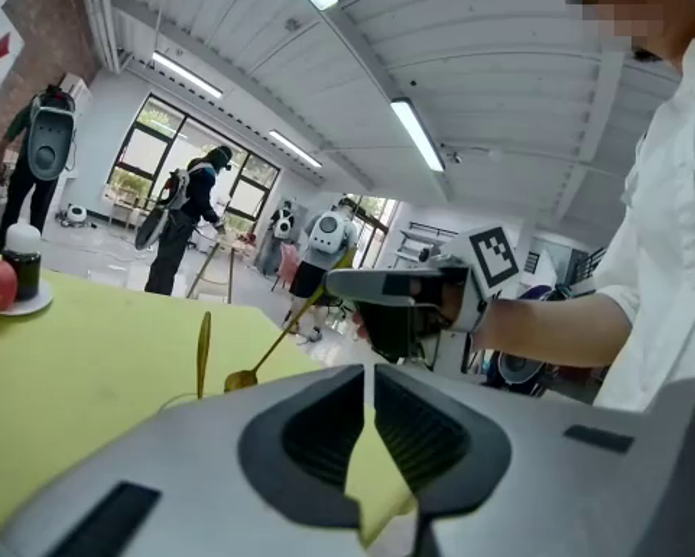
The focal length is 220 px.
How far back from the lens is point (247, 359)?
407 mm.

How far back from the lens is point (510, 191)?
2568 mm.

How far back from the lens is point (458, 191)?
3304 mm.

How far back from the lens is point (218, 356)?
372 mm.

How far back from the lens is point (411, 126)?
1759 mm.

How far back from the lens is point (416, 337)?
202 mm.

